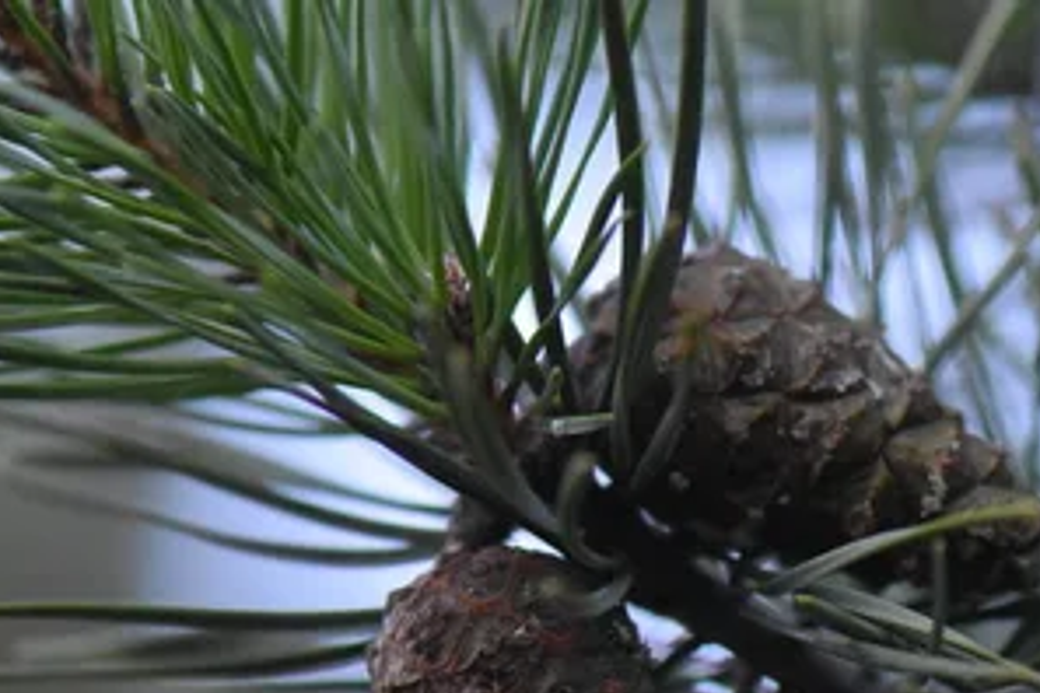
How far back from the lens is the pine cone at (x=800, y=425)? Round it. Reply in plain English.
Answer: In camera coordinates, the pine cone at (x=800, y=425) has a depth of 27 cm.
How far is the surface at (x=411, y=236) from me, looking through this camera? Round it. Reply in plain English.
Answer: The camera sees the surface at (x=411, y=236) at a depth of 27 cm.
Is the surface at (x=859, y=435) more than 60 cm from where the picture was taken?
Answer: Nope
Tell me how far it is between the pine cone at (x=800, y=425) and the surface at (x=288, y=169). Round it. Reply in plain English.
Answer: In the real scene, the pine cone at (x=800, y=425) and the surface at (x=288, y=169) are separated by 5 cm, point to point.
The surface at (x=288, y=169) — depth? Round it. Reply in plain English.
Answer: The surface at (x=288, y=169) sits 27 cm from the camera.
